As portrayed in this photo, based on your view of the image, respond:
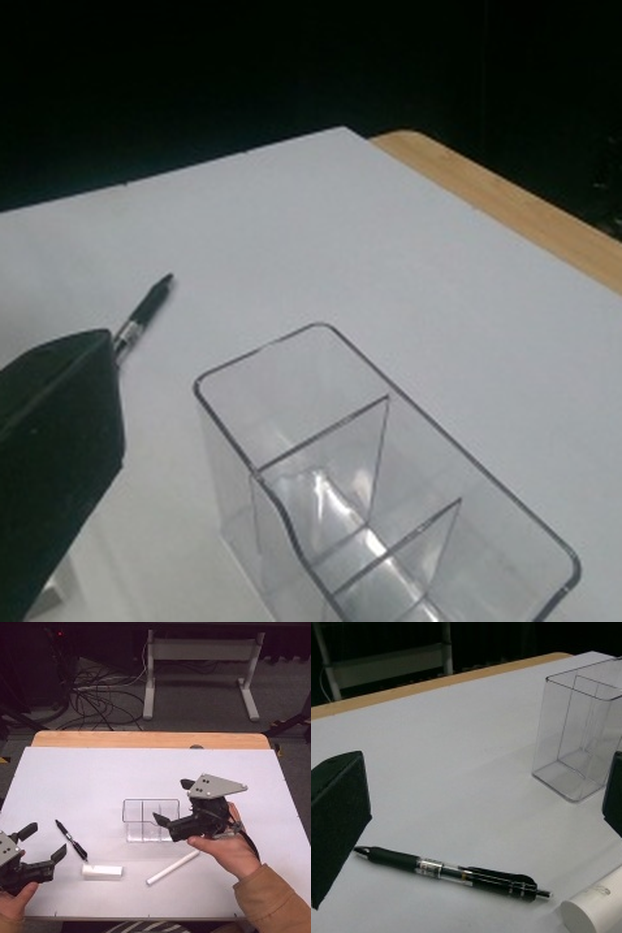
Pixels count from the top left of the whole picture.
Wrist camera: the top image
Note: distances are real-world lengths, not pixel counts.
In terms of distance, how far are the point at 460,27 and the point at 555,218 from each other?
41.36 inches

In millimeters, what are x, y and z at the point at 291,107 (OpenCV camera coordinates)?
(-39, -415, 1150)

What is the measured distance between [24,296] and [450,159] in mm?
452

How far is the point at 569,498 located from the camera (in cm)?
28.6

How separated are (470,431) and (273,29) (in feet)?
3.121

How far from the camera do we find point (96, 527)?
0.270 meters

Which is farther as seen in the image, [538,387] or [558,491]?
[538,387]

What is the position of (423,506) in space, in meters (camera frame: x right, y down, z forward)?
(0.044, 0.076, 0.217)

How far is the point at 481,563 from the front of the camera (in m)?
0.193

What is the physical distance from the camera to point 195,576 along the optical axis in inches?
9.99

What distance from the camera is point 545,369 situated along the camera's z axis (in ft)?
1.171

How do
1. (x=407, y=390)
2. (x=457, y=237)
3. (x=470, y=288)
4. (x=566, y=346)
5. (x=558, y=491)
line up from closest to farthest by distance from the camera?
1. (x=558, y=491)
2. (x=407, y=390)
3. (x=566, y=346)
4. (x=470, y=288)
5. (x=457, y=237)

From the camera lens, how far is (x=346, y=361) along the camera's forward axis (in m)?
0.226

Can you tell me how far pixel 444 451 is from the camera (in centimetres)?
19.3

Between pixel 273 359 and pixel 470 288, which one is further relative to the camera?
pixel 470 288

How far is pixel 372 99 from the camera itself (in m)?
1.326

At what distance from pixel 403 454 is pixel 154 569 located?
0.130 m
